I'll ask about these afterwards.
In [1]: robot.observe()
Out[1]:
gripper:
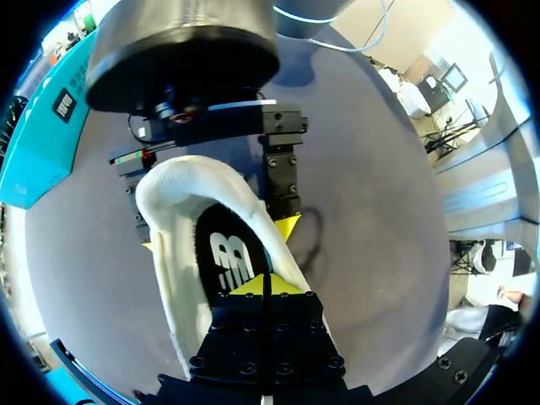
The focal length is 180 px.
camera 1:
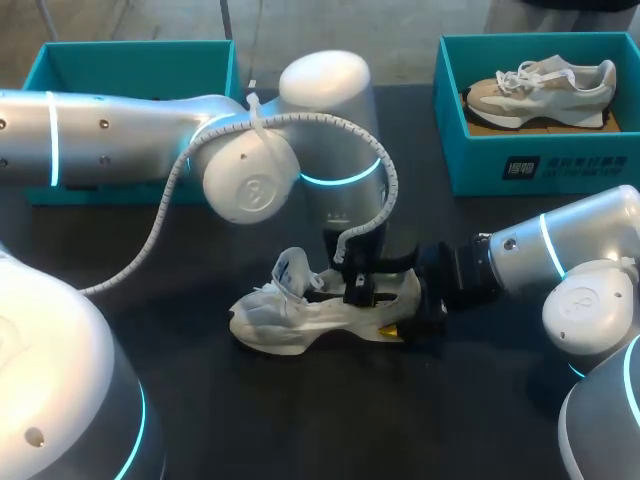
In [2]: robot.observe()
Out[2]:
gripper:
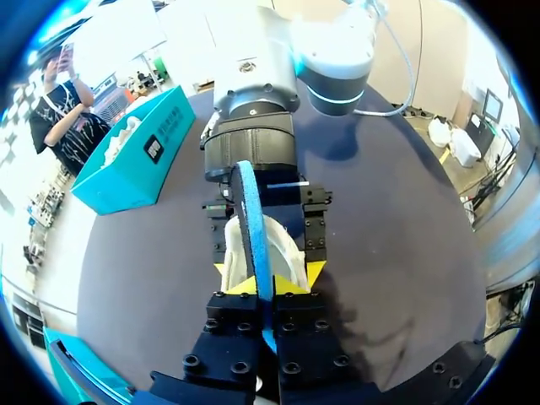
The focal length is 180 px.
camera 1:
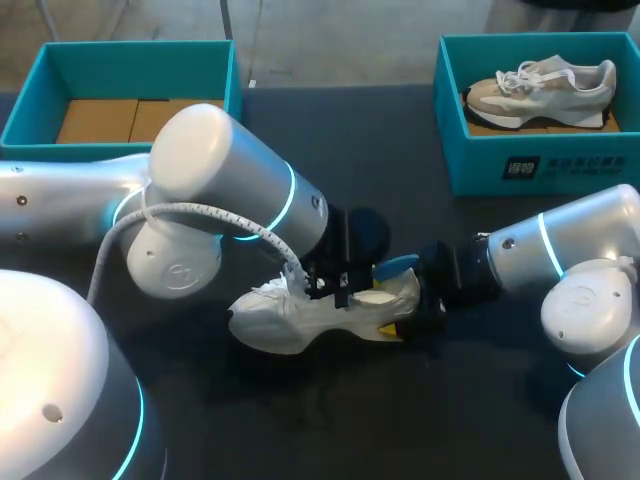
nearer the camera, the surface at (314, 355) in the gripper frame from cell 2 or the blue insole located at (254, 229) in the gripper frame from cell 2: surface at (314, 355) in the gripper frame from cell 2
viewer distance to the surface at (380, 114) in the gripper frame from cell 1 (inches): 9.3
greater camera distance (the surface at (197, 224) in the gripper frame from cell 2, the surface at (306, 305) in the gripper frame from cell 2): surface at (197, 224) in the gripper frame from cell 2
